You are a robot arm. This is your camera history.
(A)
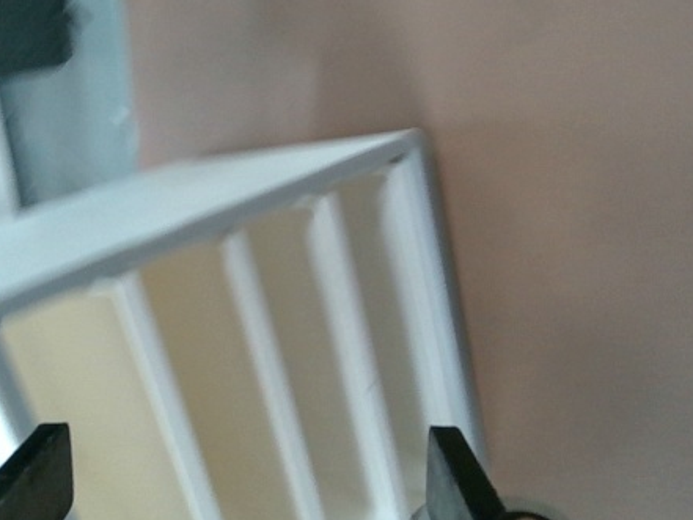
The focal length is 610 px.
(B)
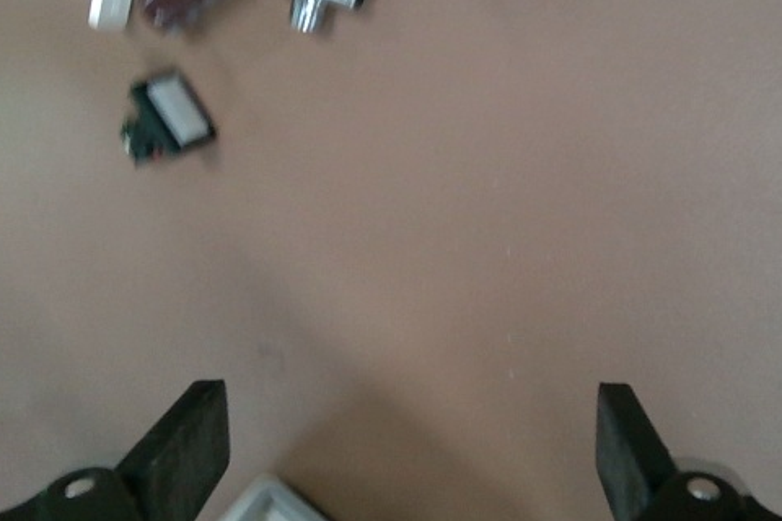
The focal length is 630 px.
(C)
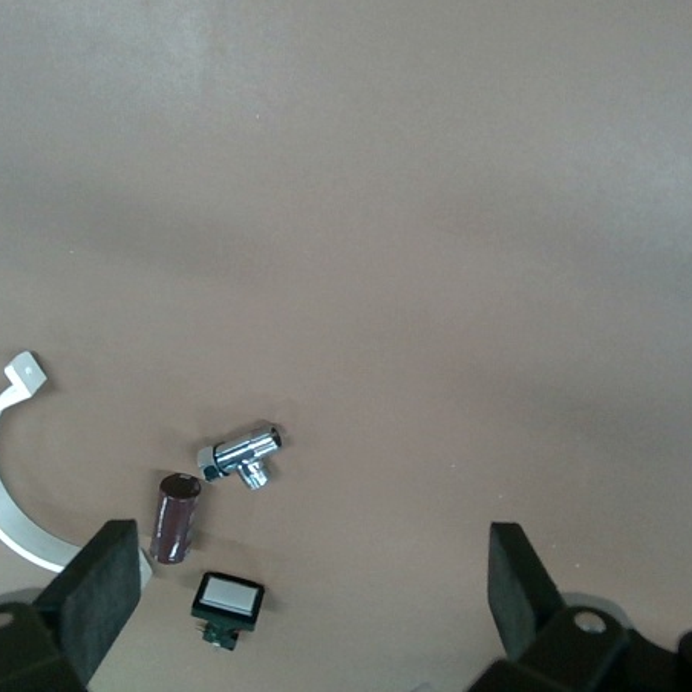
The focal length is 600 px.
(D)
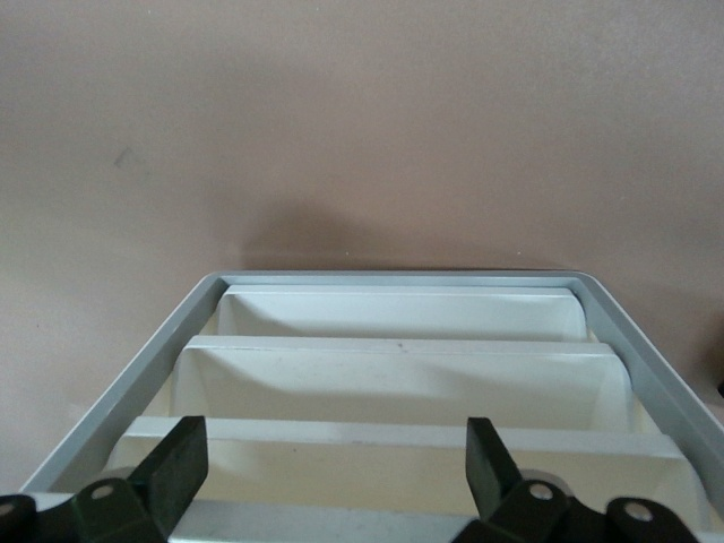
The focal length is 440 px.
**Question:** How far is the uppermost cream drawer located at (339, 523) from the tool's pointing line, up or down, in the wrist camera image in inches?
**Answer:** 0.5 inches down

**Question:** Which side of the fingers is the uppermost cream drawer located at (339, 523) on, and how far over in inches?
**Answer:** 0.1 inches to the right

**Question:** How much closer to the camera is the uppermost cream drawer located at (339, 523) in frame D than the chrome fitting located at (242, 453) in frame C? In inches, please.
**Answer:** 10.8 inches

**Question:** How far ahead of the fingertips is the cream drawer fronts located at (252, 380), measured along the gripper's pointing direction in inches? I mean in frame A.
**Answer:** 7.2 inches

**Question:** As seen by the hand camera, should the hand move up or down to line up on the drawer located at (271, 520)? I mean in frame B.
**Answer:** down

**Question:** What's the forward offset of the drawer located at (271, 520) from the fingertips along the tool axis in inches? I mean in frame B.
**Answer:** 11.1 inches

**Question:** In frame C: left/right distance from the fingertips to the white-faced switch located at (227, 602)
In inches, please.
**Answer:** 3.3 inches to the left

